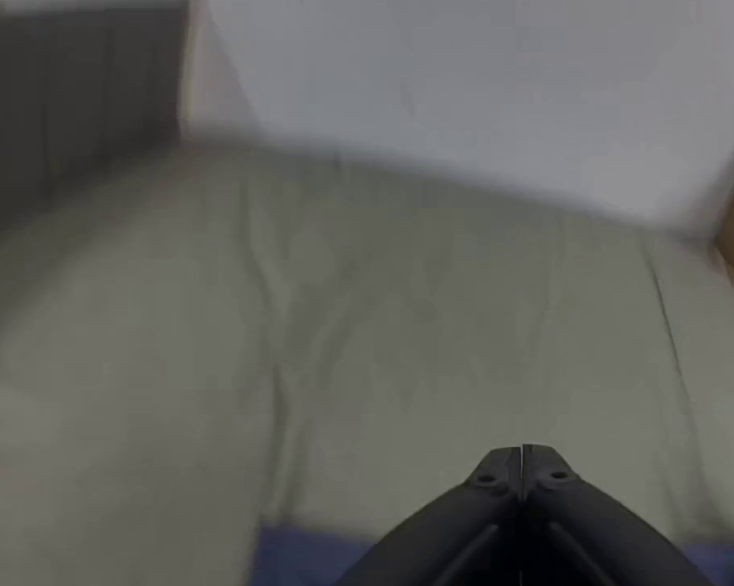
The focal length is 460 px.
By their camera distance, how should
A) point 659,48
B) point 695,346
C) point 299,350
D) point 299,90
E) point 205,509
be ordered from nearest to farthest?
point 205,509 < point 299,350 < point 695,346 < point 659,48 < point 299,90

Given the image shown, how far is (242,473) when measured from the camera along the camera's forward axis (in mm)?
364

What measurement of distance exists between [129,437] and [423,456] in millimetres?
261

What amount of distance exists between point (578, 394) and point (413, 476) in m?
0.226

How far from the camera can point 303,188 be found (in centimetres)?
82.2

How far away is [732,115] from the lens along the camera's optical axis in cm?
83.9

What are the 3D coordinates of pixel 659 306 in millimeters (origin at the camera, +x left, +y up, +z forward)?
(-486, -30, 662)

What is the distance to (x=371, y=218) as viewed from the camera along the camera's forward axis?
75.8 cm

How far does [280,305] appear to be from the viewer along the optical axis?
0.544 meters

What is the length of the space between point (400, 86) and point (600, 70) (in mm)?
480

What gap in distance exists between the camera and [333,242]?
0.679m

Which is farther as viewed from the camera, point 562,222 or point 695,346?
point 562,222

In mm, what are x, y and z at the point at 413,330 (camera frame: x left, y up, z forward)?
(-54, -44, 537)

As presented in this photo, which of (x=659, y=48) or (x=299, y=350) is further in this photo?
(x=659, y=48)

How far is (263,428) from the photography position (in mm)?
402

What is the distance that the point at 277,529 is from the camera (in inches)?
12.91

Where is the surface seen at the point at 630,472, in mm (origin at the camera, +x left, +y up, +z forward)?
(-251, -190, 388)

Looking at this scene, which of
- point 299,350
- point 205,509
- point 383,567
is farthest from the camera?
point 299,350

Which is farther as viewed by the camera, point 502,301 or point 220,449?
point 502,301

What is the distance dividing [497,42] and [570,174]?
0.385 meters

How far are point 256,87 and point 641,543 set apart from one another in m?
1.223

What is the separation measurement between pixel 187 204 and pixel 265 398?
414 millimetres

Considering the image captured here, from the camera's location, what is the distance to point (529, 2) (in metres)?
0.842
